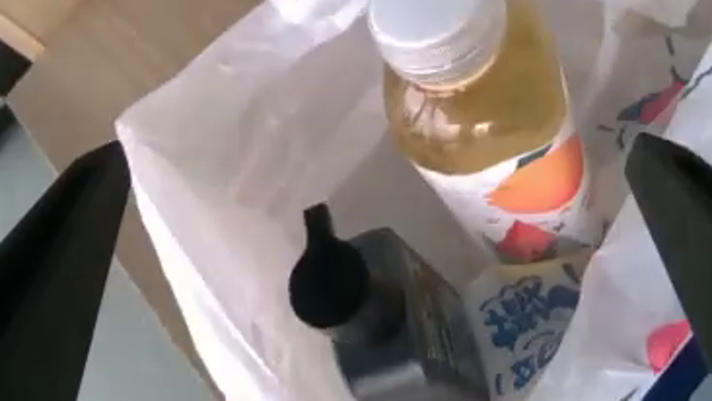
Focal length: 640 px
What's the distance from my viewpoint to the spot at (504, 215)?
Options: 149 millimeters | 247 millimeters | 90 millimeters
247 millimeters
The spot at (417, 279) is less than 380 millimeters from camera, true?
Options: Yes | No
Yes
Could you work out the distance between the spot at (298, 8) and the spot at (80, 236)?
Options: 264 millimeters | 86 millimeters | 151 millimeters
264 millimeters
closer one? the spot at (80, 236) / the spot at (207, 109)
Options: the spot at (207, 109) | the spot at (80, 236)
the spot at (80, 236)
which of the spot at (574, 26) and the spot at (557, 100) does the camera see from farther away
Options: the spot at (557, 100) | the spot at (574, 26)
the spot at (574, 26)
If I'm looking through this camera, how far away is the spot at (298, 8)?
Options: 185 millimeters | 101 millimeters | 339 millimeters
339 millimeters
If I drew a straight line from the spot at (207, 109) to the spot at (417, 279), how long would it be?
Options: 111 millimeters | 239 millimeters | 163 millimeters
163 millimeters
